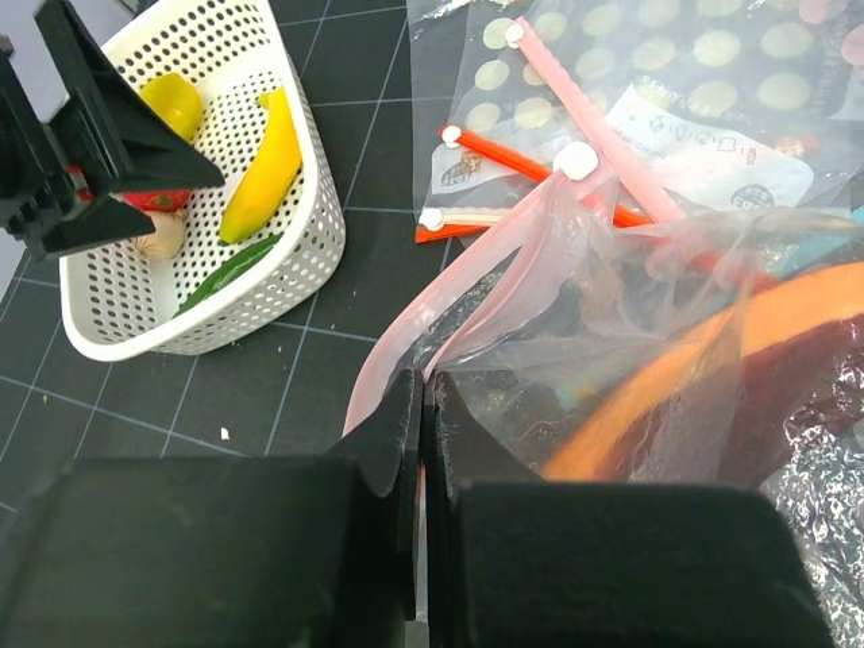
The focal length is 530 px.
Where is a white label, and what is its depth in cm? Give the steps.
Location: (689, 135)
Opposite edges: (609, 125), (800, 201)
Size in pixels = √((800 - 609)² + (201 - 125)²) = 206 px
Physical size ≈ 12.9 cm
Depth = focal length × physical size / size in pixels = 530 × 12.9 / 206 = 33.2 cm
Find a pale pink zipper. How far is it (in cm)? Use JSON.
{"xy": [452, 280], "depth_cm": 16.7}
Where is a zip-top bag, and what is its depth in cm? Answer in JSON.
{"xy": [635, 290], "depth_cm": 32.8}
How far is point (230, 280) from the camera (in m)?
0.426
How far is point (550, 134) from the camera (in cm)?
38.6
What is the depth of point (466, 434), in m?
0.096
